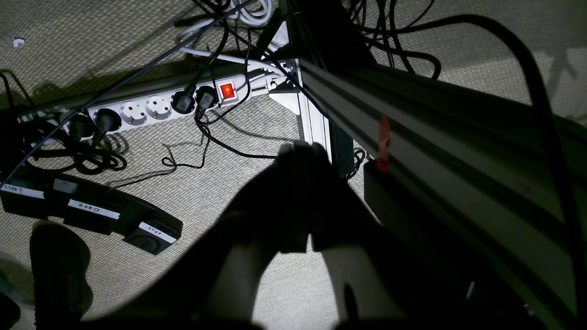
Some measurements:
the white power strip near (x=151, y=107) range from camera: 42.4 cm.
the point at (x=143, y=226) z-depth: 60.2 cm.
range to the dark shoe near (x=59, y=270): 59.3 cm.
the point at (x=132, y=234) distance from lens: 60.9 cm.
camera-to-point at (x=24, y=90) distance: 45.6 cm.
